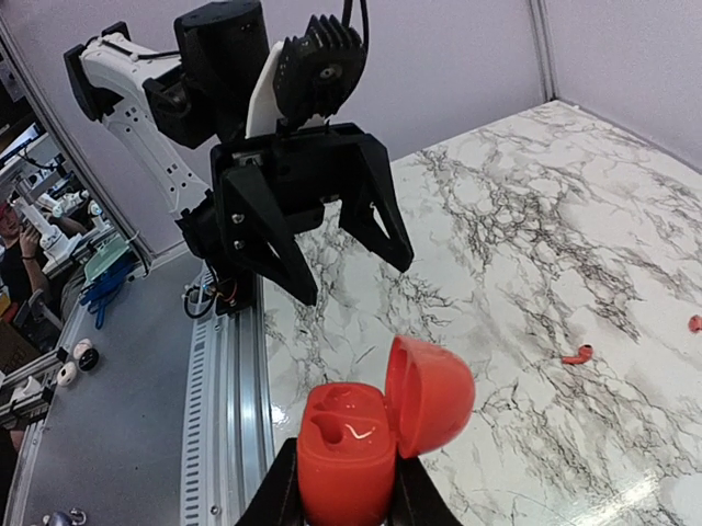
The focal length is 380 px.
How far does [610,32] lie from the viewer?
47.8 cm

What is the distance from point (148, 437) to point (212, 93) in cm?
43.3

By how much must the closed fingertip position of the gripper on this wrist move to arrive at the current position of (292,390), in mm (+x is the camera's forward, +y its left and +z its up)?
(316, 57, -95)

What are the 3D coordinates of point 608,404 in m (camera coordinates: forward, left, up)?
(0.262, -0.237, -0.128)

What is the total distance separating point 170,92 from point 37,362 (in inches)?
29.34

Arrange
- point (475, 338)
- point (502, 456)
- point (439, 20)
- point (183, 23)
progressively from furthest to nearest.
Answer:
point (439, 20), point (475, 338), point (502, 456), point (183, 23)

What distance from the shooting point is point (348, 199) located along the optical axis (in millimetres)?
249

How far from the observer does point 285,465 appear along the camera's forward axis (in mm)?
77

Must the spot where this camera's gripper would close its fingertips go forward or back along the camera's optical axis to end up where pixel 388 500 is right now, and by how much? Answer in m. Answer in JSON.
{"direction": "back", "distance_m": 0.024}

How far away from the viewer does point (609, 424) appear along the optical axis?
9.81 inches

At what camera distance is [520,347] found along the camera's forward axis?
34.4cm

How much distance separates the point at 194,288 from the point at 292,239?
1.696ft

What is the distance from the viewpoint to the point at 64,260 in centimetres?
108.6

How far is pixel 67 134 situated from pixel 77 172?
0.085 metres

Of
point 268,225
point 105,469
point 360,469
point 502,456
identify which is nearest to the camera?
point 360,469

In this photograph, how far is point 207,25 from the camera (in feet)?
0.652

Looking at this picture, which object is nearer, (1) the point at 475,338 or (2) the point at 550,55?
(1) the point at 475,338

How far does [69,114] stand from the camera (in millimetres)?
586

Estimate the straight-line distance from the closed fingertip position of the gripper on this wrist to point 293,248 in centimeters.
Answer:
11.1

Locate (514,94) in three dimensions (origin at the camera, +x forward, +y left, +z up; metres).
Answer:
(0.758, -0.402, 0.385)

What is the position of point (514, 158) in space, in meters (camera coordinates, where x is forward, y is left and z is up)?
(0.590, -0.299, 0.177)

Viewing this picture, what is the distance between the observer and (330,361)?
42.3 cm

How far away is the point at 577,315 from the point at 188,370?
50.1 centimetres

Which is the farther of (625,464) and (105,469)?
(105,469)

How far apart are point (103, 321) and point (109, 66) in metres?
0.562

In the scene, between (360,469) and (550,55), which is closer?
(360,469)

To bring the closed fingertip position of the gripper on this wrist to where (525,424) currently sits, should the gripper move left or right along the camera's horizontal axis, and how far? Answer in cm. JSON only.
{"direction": "right", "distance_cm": 16.2}
